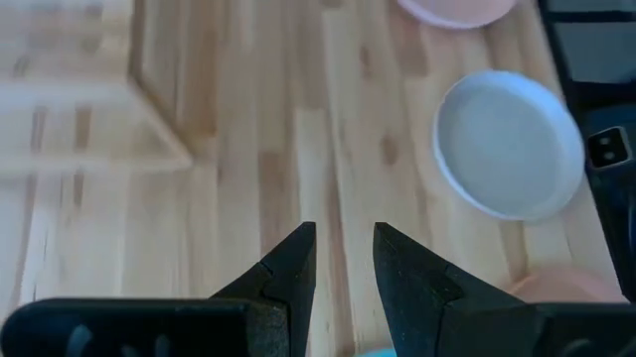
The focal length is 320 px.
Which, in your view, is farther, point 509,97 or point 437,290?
point 509,97

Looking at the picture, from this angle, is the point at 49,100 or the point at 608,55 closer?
the point at 49,100

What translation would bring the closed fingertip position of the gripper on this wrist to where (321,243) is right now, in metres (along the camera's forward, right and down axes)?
(0.233, -0.009, 0.047)

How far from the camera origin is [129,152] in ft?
1.118

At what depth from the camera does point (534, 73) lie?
1.418 ft

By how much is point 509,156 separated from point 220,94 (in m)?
0.356

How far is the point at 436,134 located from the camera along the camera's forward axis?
0.371 metres

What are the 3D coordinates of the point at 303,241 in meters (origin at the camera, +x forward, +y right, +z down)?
(0.087, -0.004, 0.016)

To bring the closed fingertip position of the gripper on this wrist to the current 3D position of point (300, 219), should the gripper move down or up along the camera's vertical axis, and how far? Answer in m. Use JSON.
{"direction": "down", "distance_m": 0.022}

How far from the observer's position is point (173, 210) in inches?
13.13

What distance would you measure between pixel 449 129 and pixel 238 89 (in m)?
0.257

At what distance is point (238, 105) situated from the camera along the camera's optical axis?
0.372 metres

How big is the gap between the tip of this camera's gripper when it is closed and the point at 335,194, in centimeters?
24.8

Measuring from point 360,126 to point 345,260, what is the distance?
0.513ft

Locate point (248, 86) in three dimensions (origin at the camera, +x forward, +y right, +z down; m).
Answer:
(0.380, -0.084, -0.112)

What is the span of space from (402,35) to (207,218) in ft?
1.108

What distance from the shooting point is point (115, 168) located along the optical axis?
0.336m

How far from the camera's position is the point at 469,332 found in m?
0.052

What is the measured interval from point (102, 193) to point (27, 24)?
0.184m

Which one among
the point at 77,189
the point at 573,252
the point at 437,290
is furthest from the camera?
the point at 573,252

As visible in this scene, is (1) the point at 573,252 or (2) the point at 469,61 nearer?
(1) the point at 573,252

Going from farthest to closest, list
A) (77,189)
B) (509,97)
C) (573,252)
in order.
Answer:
(509,97) → (573,252) → (77,189)

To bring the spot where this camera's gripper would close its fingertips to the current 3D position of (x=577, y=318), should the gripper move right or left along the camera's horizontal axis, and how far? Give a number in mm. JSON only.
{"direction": "right", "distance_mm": 19}

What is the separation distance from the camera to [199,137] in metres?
0.357

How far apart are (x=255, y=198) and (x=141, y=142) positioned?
13.9 centimetres

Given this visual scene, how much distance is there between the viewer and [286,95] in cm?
38.2

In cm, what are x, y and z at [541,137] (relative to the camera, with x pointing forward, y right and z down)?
(40.4, 28.0, -5.6)
